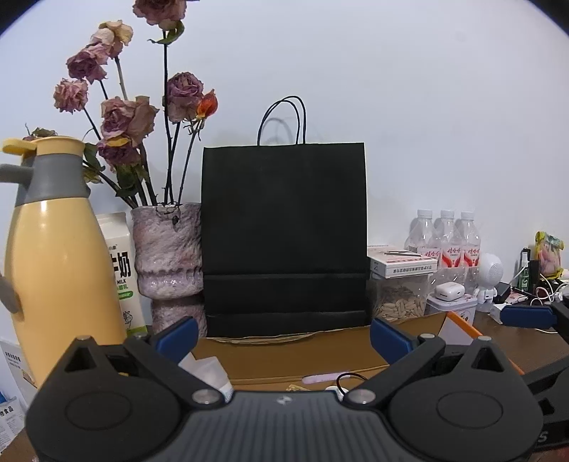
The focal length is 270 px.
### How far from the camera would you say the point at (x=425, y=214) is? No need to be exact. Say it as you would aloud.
Forty-seven centimetres

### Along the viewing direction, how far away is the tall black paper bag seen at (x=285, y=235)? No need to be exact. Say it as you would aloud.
Thirty-nine centimetres

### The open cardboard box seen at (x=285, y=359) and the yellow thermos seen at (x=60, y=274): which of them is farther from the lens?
The open cardboard box

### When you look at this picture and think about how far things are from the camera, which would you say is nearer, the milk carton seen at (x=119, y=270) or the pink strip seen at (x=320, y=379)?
The pink strip

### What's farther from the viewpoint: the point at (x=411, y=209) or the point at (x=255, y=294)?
The point at (x=411, y=209)

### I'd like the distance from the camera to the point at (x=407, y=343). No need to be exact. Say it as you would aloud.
Ten centimetres

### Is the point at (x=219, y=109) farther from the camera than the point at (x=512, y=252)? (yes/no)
No

